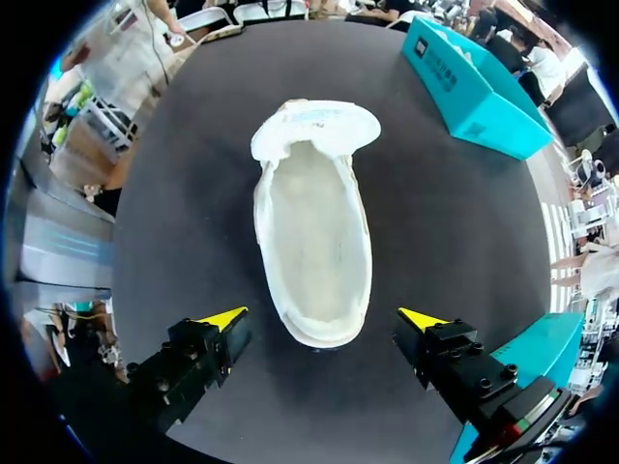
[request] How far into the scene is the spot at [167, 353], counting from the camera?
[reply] It's about 5.2 cm away.
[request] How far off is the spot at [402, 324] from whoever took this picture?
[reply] The depth is 9.7 cm.
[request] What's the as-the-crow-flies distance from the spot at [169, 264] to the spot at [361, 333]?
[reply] It's about 27.4 cm.
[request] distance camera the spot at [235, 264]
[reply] The depth is 23.3 cm.
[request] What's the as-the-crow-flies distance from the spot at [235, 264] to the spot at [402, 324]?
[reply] 20.4 cm
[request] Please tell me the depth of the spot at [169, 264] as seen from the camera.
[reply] Approximately 22.6 cm.
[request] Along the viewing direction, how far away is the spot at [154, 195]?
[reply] Around 24.3 cm.
